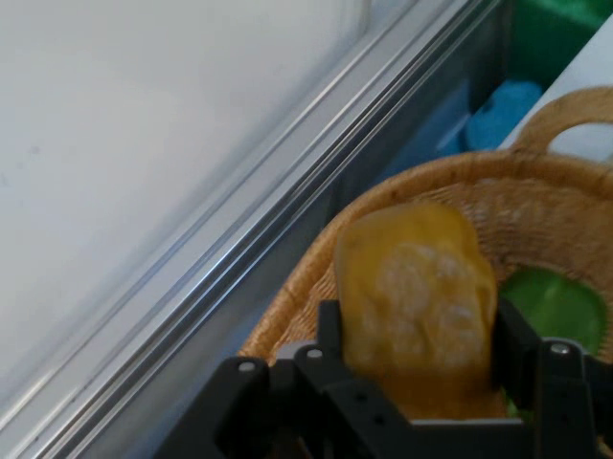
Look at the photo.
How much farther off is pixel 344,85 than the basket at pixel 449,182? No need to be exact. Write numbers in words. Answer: eighteen centimetres
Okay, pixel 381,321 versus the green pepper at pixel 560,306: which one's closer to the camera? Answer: pixel 381,321
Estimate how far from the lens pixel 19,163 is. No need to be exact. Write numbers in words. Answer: thirty-nine centimetres
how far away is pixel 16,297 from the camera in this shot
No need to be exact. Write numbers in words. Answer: forty-four centimetres
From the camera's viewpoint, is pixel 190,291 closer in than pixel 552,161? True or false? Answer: false
